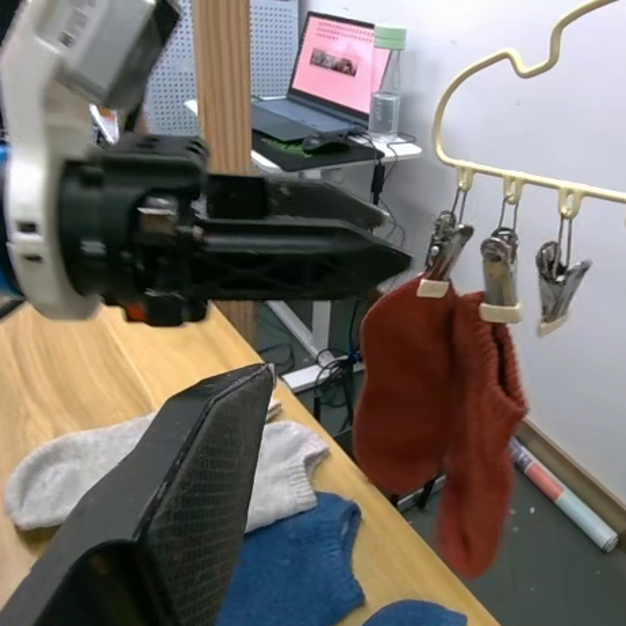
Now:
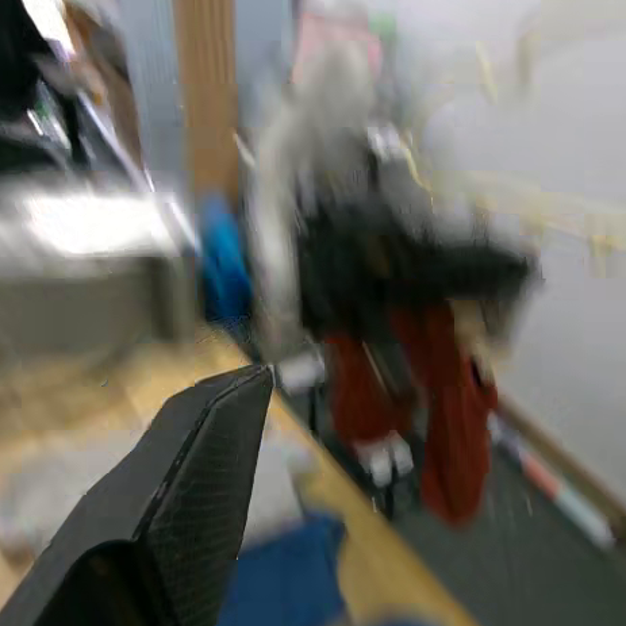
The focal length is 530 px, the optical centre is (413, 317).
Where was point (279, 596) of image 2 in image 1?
[294, 580]
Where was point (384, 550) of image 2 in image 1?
[397, 537]
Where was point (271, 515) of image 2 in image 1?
[285, 500]
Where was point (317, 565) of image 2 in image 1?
[331, 550]
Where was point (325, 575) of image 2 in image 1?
[339, 559]
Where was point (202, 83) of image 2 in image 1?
[216, 77]
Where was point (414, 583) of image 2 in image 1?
[427, 568]
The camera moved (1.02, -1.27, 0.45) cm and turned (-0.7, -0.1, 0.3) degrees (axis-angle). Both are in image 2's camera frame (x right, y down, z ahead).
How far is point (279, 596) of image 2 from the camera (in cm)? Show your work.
Same point in image 1: (294, 580)
Lens distortion: small
With the camera's turn undone = (294, 580) rotated by (0.7, 0.1, -0.3) degrees = (297, 572)
Disparity in y = 572 - 596 = -24 px
Pixels from centre = 572 - 317 = 255 px
Depth = (focal length · move down - pixels from centre · move ahead) / disparity = (530 · (-1.27) - 255 · 0.45) / (-24) = (-673.1 - 114.75) / (-24) = -787.85 / (-24) = 32.8 cm
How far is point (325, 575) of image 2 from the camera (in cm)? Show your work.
Same point in image 1: (339, 559)
Lens distortion: small
With the camera's turn undone = (339, 559) rotated by (0.7, 0.1, -0.3) degrees = (342, 552)
Disparity in y = 552 - 575 = -23 px
Pixels from centre = 552 - 317 = 235 px
Depth = (focal length · move down - pixels from centre · move ahead) / disparity = (530 · (-1.27) - 235 · 0.45) / (-23) = (-673.1 - 105.75) / (-23) = -778.85 / (-23) = 33.9 cm
